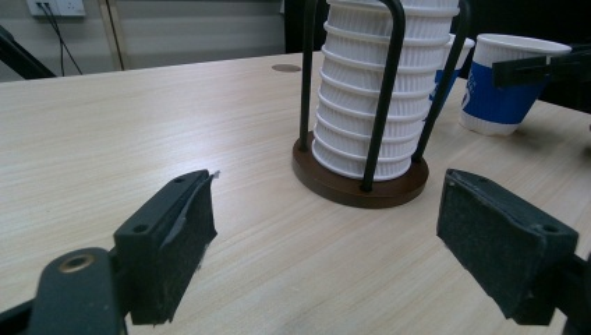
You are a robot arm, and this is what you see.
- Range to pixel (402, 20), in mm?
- Along the camera's viewing axis, pixel (402, 20) is 146 millimetres out.
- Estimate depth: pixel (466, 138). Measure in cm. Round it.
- The estimated depth of pixel (466, 138) from the camera is 31 centimetres.
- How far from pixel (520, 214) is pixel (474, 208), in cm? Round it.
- Pixel (520, 214) lies at a distance from pixel (474, 208) of about 1 centimetre.
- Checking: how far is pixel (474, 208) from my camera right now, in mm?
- Pixel (474, 208) appears at a camera distance of 79 millimetres.
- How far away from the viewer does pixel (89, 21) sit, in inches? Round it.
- Seen from the camera, pixel (89, 21) lies at a depth of 50 inches.
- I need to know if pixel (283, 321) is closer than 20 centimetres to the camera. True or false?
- True
